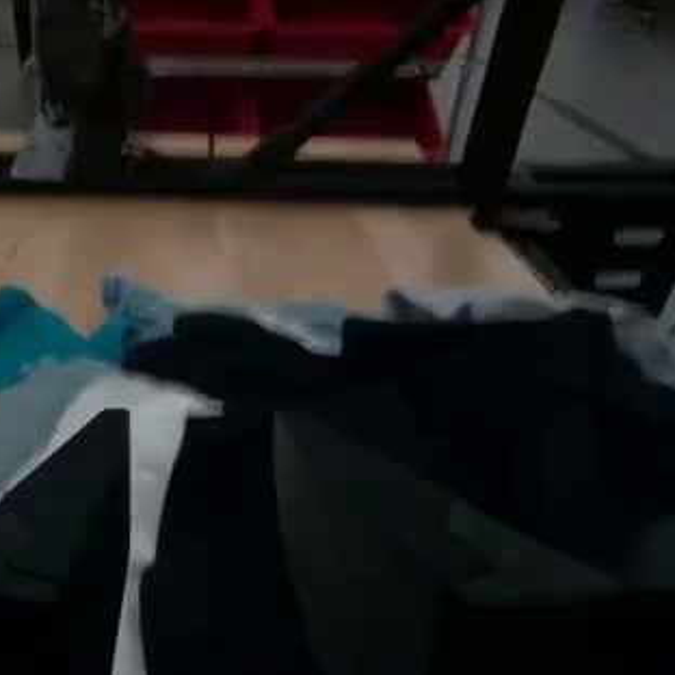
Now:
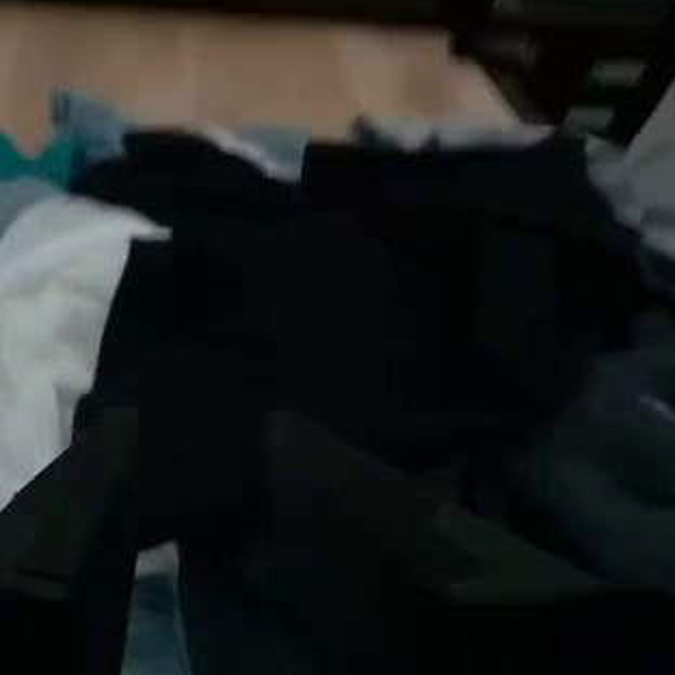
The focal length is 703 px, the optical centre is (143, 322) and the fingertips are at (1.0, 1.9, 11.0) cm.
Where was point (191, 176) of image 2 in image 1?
[236, 353]
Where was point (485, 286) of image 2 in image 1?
[528, 452]
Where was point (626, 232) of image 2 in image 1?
[667, 394]
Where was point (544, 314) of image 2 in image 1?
[588, 478]
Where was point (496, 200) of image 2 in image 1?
[529, 368]
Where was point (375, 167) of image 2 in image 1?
[411, 340]
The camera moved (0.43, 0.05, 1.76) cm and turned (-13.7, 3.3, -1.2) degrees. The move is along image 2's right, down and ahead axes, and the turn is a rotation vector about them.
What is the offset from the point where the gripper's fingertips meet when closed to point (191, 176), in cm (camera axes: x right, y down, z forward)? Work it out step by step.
Match in image 1: (236, 353)
Lens distortion: small, but the shift is too small to rely on once the turn is undone
Depth by eye: about 25.3 cm
Right of the camera = (x - centre x) * depth / focal length = (191 - 143) * 25.3 / 703 = 1.7 cm
Down from the camera = (y - centre y) * depth / focal length = (176 - 322) * 25.3 / 703 = -5.3 cm
Offset = (right, down, depth) - fingertips = (1.7, -5.3, 25.3) - (1.0, 1.9, 11.0) = (0.7, -7.2, 14.3) cm
If I closed now, would that point be between the fingertips? no
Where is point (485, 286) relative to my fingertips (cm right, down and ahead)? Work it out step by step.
Match in image 1: (528, 452)
Lens distortion: small
Without the rotation = (528, 452) rotated by (13.7, -3.3, 1.2) degrees = (470, 288)
Shift in x = 470 - 485 = -15 px
Pixels from centre = 470 - 143 = 327 px
Depth = (focal length * move right - pixels from centre * move ahead) / shift = (703 * 0.43 - 327 * 1.76) / (-15) = (302.29 - 575.52) / (-15) = -273.23 / (-15) = 18.2 cm
Right of the camera = (x - centre x) * depth / focal length = (485 - 143) * 18.2 / 703 = 8.9 cm
Down from the camera = (y - centre y) * depth / focal length = (286 - 322) * 18.2 / 703 = -0.9 cm
Offset = (right, down, depth) - fingertips = (8.9, -0.9, 18.2) - (1.0, 1.9, 11.0) = (7.9, -2.8, 7.2) cm
If I closed now, would that point be between the fingertips? no
